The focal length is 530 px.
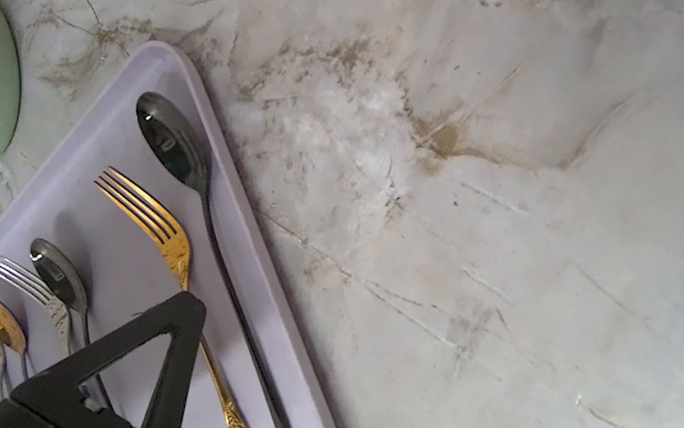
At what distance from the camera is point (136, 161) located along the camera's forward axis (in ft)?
1.142

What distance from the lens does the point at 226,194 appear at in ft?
0.975

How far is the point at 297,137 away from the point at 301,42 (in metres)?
0.042

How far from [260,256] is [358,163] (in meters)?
0.072

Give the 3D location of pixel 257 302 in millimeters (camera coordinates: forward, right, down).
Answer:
(292, -43, 44)

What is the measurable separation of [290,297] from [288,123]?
8.3cm

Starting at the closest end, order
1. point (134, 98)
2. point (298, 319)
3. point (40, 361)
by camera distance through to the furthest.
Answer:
point (298, 319) < point (134, 98) < point (40, 361)

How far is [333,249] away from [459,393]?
0.086m

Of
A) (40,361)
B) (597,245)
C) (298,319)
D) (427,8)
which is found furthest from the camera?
(40,361)

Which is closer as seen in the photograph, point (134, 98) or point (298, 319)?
point (298, 319)

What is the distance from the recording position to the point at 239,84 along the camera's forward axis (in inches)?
11.36

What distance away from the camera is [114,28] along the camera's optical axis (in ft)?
1.162

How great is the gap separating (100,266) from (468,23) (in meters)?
0.296

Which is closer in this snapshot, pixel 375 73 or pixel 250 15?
pixel 375 73

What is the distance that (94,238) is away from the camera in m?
0.387

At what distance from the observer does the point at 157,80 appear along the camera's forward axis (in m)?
0.326

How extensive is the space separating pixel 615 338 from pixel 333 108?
0.504ft

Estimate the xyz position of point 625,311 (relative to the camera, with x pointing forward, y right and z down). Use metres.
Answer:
(0.175, 0.102, 0.033)

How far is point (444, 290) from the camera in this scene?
0.221 metres

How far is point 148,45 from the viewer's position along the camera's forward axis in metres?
0.309

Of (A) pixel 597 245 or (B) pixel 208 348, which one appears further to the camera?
(B) pixel 208 348

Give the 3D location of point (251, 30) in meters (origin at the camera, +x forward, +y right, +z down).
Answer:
(0.279, -0.044, -0.088)

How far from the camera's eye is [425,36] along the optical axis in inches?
8.51
